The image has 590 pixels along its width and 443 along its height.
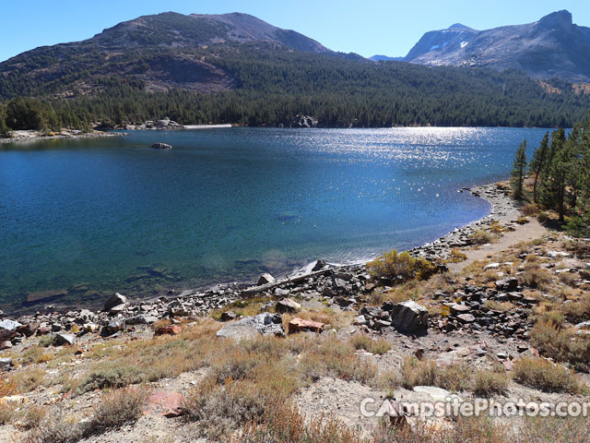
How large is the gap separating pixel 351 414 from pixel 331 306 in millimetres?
11061

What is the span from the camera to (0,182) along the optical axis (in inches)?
2060

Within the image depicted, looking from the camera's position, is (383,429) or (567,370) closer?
(383,429)

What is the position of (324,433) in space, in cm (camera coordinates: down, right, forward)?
(349, 49, 521)

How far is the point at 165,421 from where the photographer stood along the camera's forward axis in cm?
642

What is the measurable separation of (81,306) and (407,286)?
796 inches

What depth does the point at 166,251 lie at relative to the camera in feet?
90.5

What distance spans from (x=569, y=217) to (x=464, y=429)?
39.0 metres

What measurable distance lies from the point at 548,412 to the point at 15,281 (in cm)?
2963

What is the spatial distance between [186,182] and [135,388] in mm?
52225

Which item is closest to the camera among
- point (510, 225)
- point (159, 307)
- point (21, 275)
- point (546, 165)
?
point (159, 307)

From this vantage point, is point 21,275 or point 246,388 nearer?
point 246,388

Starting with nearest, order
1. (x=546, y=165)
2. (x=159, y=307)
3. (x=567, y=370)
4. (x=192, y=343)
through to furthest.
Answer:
(x=567, y=370), (x=192, y=343), (x=159, y=307), (x=546, y=165)

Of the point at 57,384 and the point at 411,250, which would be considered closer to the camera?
the point at 57,384

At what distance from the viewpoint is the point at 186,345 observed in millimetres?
11602

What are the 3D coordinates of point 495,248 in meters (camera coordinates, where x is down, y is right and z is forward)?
(2.25, 16.51, 26.23)

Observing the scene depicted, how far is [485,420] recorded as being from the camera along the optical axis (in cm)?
590

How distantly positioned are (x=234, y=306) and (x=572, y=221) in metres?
24.1

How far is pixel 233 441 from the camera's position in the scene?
5.46 meters

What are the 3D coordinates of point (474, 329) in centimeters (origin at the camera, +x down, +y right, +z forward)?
(420, 700, 1242)

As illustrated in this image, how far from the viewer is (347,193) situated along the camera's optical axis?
170 ft

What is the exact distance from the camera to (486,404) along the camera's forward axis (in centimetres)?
688

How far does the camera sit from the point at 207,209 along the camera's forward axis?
40.5 meters
